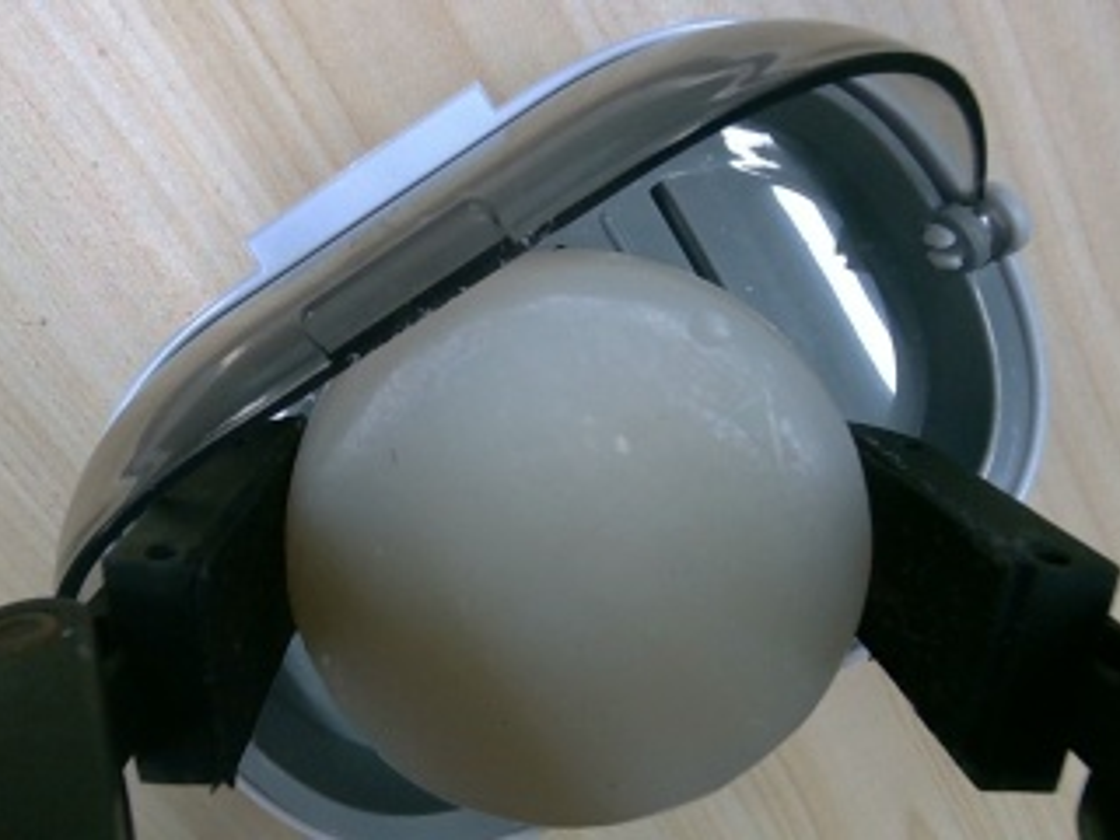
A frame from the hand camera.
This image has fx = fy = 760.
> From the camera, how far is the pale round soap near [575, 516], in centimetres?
Roughly 7.5 centimetres.
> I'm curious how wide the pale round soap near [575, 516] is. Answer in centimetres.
Close to 6.2 centimetres.
